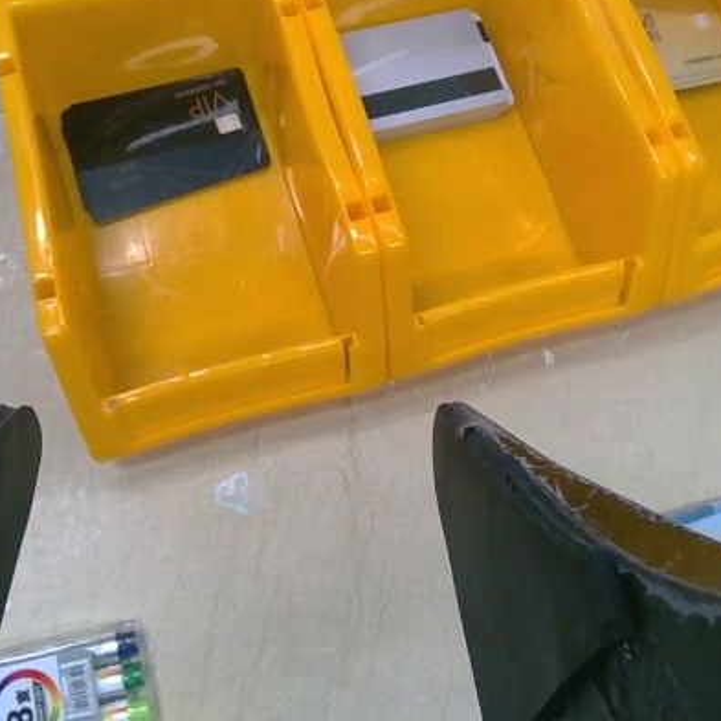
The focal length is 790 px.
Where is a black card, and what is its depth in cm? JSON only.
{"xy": [169, 144], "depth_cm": 36.7}
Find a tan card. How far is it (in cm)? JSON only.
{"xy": [692, 46], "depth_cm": 39.1}
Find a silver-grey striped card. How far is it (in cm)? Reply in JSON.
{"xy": [428, 72], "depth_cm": 37.1}
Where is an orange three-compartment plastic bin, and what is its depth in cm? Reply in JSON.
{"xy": [512, 309], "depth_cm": 31.4}
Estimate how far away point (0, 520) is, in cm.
12.5
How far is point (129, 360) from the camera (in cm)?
33.9
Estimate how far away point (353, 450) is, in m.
0.336
